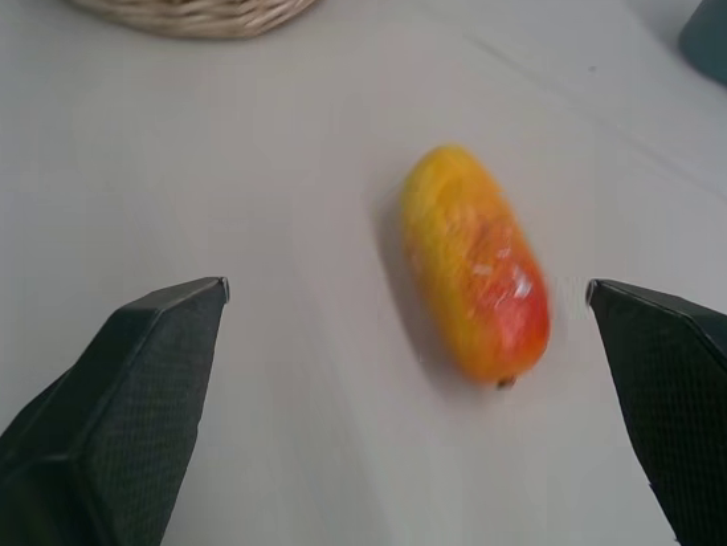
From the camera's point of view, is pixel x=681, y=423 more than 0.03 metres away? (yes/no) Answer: yes
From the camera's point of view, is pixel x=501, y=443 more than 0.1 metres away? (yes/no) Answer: yes
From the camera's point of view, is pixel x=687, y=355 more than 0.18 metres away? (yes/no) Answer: no
